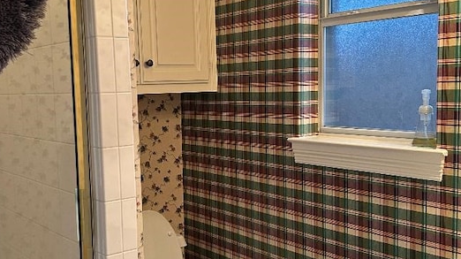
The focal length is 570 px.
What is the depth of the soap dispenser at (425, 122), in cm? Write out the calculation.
Edges: (424, 89), (424, 148)
Physical span ≈ 20.4 cm
Span in pixels = 148 - 89 = 59 px
Distance = focal length * physical span / span in pixels = 570 * 20.4 / 59 = 197.1 cm
